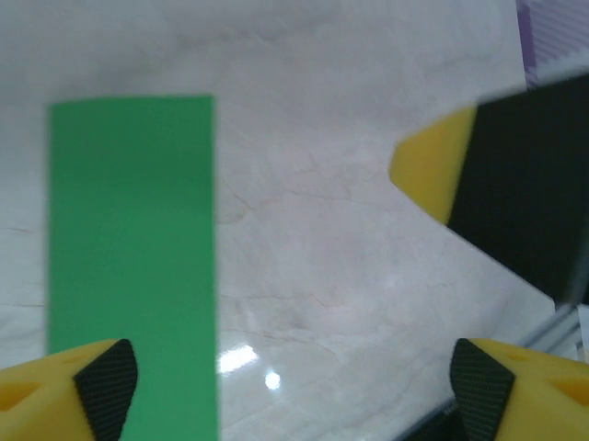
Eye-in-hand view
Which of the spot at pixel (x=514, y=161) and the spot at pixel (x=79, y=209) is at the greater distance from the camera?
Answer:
My answer is the spot at pixel (x=79, y=209).
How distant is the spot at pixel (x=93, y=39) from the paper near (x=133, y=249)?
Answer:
About 12.8 centimeters, straight-line.
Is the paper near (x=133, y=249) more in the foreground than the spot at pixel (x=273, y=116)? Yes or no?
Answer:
Yes.
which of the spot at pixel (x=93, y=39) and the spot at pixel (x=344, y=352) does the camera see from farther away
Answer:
The spot at pixel (x=344, y=352), I'd say.
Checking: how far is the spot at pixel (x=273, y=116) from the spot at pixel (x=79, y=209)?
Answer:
Around 14.9 centimeters, point to point.
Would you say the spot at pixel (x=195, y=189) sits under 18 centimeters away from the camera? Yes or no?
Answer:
No.
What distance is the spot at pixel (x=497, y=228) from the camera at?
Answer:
I'd estimate 9.5 centimeters.
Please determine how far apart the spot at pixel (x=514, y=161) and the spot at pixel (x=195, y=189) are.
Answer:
Close to 19.5 centimeters.
